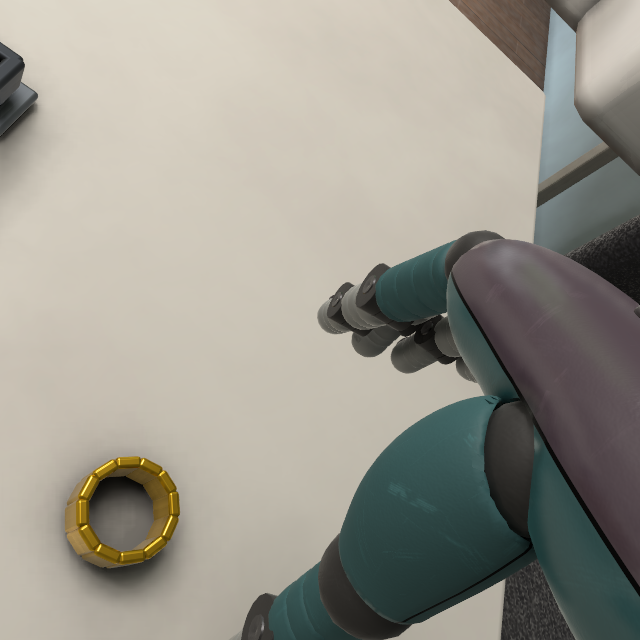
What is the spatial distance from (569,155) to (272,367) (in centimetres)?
228.0

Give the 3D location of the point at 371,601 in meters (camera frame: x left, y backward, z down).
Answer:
(-0.010, -0.112, 0.052)

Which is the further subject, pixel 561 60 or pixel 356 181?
pixel 561 60

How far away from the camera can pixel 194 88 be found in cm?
45.4

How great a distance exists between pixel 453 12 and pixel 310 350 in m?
0.564

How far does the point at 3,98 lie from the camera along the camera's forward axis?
33.8 centimetres

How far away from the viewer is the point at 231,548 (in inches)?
13.15

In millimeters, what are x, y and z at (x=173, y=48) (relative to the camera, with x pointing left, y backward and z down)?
(112, -458, -207)

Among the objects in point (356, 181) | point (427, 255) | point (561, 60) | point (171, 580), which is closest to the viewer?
point (427, 255)

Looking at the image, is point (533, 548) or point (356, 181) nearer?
point (533, 548)

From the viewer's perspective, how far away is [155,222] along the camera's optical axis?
0.388m

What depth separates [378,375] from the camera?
447mm

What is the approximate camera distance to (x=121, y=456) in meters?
0.319

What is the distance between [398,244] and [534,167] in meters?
0.302

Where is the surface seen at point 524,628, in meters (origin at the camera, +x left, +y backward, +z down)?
(-0.250, -0.734, 0.378)

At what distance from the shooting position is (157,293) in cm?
36.9

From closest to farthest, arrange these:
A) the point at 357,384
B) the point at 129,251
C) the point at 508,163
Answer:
1. the point at 129,251
2. the point at 357,384
3. the point at 508,163

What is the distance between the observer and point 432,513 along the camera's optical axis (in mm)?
97

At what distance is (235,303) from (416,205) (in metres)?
0.235

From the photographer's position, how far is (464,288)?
0.124 meters

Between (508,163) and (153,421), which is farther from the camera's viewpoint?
(508,163)

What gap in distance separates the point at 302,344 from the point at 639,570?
0.352 metres
